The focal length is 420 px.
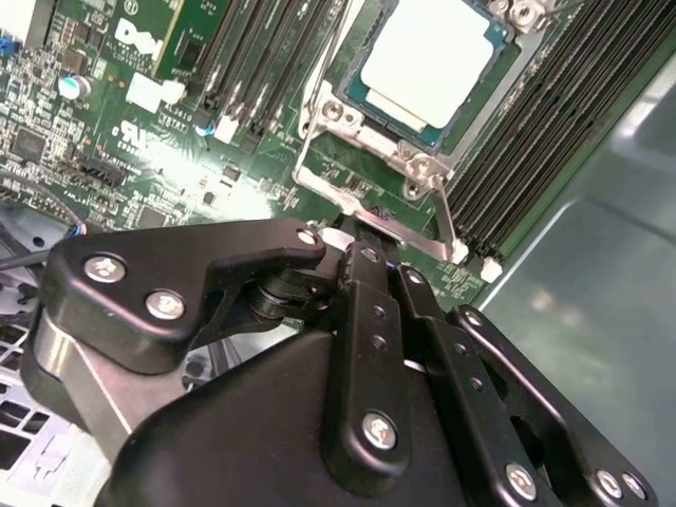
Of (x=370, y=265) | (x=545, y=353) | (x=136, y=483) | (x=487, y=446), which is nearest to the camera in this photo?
(x=136, y=483)

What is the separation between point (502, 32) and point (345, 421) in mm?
166

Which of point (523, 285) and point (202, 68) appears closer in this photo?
point (202, 68)

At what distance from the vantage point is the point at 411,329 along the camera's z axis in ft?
0.35

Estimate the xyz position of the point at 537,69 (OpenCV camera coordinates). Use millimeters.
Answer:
(85, -77, 176)

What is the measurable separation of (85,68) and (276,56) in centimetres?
7.9

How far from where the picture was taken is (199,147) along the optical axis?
185mm

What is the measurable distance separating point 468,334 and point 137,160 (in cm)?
15.7

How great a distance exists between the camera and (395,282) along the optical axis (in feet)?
0.44

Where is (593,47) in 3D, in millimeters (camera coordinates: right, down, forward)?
(107, -85, 173)

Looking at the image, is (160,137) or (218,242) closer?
(218,242)

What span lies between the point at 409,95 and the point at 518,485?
146 mm

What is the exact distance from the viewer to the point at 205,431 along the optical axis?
0.06 metres

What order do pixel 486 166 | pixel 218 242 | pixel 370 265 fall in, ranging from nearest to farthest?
pixel 218 242
pixel 370 265
pixel 486 166

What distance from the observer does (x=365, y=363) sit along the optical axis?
75mm

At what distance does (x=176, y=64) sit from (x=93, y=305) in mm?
116

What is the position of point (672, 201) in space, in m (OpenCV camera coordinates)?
(0.121, -0.018, 0.149)

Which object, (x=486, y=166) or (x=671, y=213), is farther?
(x=486, y=166)

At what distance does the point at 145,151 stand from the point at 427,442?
16.9 centimetres

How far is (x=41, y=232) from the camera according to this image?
21.1cm

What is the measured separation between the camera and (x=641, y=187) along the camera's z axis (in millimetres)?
163

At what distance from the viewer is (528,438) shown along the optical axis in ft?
0.32

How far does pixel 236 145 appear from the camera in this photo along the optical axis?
169 mm
